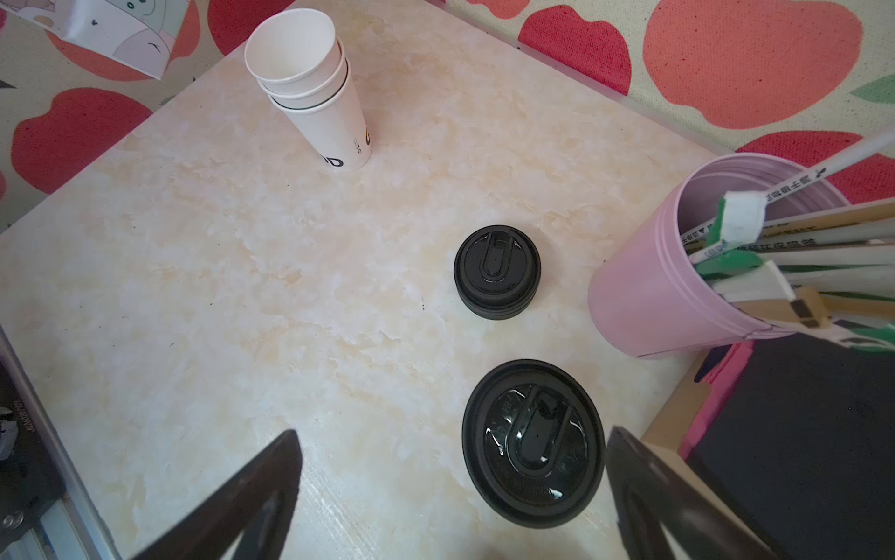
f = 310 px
Prompt: Moving the gripper 300 mm ahead, are its fingertips left short of the pink cup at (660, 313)?
Response: No.

Prompt: In the direction the gripper is pointing, would moving 330 mm take the fingertips beyond the black lid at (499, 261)?
Response: Yes.

Prompt: The pink cup is where the black lid has to end up. Which way does it move, left or right?
Response: right

